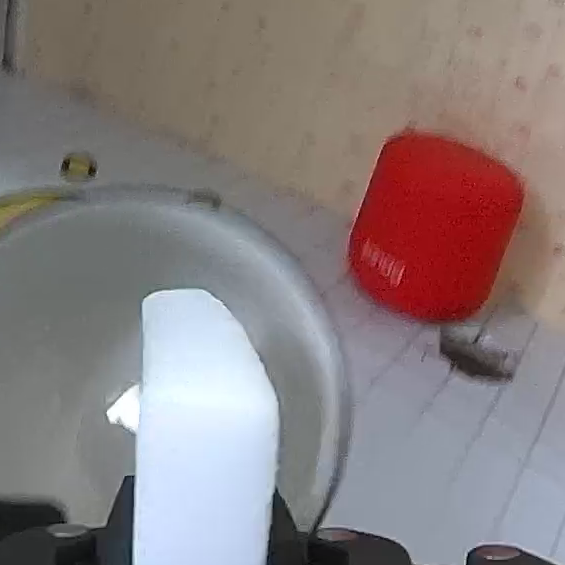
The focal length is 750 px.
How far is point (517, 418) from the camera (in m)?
0.317
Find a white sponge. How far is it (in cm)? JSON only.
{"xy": [202, 477], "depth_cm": 9.2}
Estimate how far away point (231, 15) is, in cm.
43.7
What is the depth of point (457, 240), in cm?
34.1
